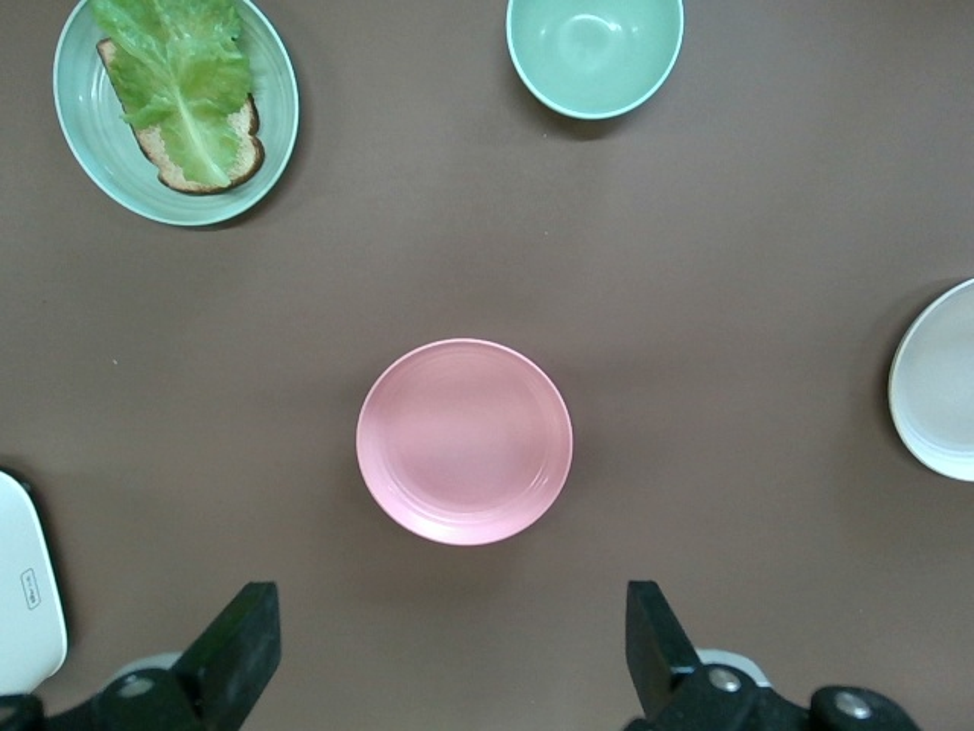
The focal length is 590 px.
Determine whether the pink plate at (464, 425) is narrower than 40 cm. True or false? True.
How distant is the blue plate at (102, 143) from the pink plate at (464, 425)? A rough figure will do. 40 cm.
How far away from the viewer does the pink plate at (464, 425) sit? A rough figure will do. 56 cm.
